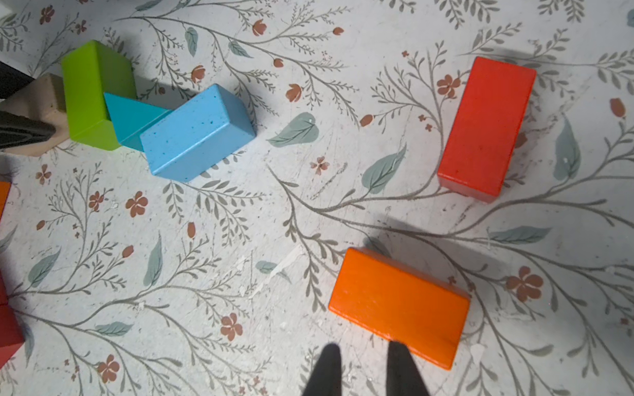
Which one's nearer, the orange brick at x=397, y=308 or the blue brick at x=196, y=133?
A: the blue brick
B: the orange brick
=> B
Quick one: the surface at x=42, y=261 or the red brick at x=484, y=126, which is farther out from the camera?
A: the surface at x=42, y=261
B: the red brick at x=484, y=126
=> A
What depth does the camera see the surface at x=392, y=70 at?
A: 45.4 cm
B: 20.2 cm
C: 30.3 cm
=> B
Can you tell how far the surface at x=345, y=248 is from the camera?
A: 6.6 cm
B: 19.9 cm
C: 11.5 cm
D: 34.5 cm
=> B
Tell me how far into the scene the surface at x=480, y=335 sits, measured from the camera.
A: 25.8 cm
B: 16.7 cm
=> B
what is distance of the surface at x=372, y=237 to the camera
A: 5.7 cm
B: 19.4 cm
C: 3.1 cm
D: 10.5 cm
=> B
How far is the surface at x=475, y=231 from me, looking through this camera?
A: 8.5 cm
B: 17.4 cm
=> B
